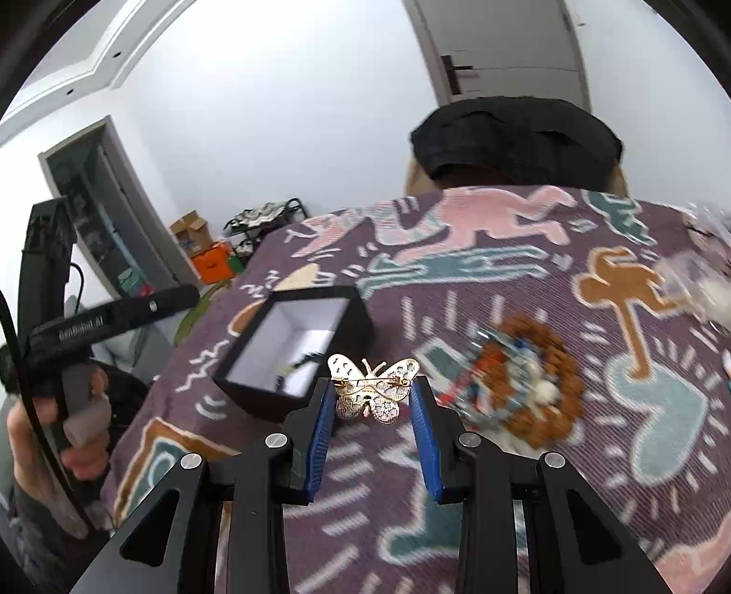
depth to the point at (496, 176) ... 53.9 cm
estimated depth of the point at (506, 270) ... 29.1 cm
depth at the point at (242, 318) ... 38.8 cm
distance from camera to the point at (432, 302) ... 29.1 cm
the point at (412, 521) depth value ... 13.9 cm
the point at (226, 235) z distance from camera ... 193.3 cm
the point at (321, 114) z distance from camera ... 146.2 cm
